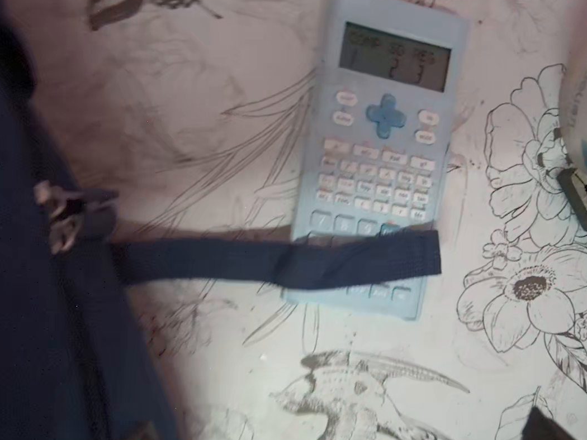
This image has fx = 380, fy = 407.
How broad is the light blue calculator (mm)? 79 mm
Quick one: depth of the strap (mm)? 206 mm
